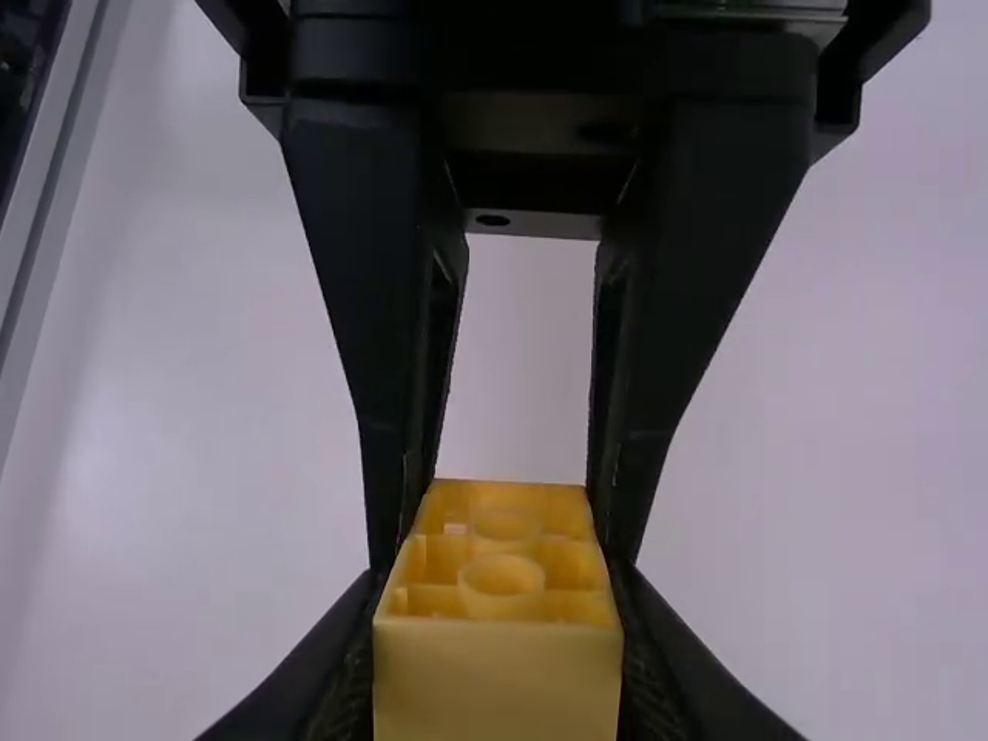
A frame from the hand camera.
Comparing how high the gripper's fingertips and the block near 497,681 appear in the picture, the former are higher.
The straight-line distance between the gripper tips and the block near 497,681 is 1.9 centimeters.
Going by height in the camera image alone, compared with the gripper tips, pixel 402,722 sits lower.
